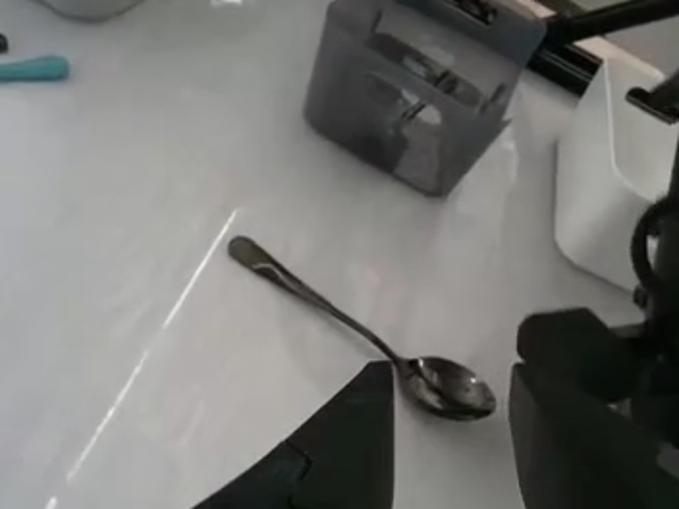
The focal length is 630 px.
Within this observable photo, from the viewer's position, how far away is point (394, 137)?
0.422m

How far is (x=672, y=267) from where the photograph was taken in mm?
281

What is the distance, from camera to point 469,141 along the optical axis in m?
0.404

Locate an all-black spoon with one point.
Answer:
(444, 388)

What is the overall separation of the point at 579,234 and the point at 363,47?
200mm

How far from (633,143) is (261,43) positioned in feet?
1.103

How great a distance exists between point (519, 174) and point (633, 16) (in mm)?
212

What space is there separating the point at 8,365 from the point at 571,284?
0.351 metres

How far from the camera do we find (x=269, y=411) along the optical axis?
12.02 inches

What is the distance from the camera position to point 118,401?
0.286 m

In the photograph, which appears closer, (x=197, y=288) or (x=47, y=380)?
(x=47, y=380)

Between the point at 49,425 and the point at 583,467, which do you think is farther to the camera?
the point at 49,425

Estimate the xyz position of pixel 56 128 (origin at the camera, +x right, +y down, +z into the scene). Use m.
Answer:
(-0.159, -0.071, 0.373)

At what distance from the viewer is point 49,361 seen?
287 mm

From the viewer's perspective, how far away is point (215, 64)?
0.458 metres

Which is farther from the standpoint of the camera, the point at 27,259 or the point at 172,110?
the point at 172,110

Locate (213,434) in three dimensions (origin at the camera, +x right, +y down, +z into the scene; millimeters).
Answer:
(-57, 83, 289)

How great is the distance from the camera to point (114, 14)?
1.476ft
